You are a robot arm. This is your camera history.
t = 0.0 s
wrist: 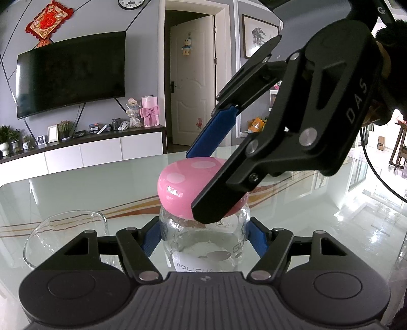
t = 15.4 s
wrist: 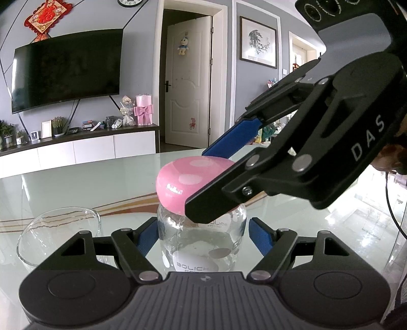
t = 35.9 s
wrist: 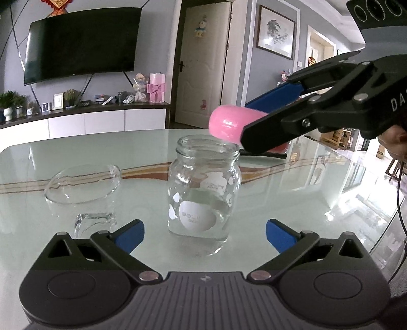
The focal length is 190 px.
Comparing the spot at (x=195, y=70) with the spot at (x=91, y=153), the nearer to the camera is the spot at (x=91, y=153).
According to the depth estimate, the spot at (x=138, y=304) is 0.04 meters from the camera.
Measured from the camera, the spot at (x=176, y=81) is 3.42 meters away.
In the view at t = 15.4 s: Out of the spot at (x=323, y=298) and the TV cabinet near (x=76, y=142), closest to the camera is the spot at (x=323, y=298).
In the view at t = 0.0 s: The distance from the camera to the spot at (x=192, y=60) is 3.39 meters.
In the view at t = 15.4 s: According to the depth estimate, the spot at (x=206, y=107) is 3.50 meters from the camera.
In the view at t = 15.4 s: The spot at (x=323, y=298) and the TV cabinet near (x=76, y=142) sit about 2.04 meters from each other.
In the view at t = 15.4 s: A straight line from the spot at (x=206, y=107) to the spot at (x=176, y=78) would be 0.93 meters long.
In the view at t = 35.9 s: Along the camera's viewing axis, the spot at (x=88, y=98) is 1.91 meters out.
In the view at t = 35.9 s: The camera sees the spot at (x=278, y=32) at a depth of 2.89 meters.
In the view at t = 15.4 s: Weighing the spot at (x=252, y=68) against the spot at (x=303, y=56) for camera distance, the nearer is the spot at (x=252, y=68).
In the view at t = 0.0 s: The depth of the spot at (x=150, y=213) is 0.28 meters.
